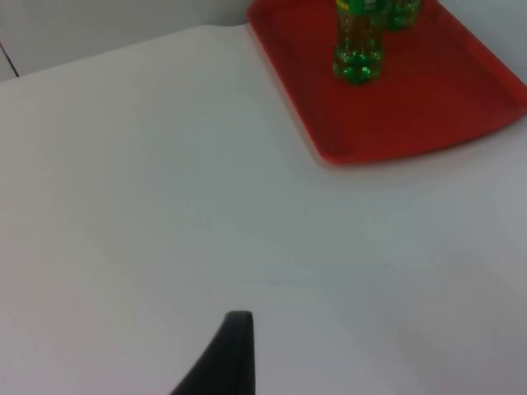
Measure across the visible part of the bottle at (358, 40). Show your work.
Real span ≈ 5.2 cm
Edge pixels: (337, 40), (382, 42)
Span in the image = √((382 - 337)² + (42 - 40)²) = 45 px
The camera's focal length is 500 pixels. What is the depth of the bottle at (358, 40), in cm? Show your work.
Distance = focal length × real span / span in the image = 500 × 5.2 / 45 = 57.8 cm
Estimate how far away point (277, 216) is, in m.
0.505
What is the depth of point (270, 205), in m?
0.515
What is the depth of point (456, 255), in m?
0.462
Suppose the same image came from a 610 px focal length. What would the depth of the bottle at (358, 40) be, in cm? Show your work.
Distance = focal length × real span / span in the image = 610 × 5.2 / 45 = 70.5 cm
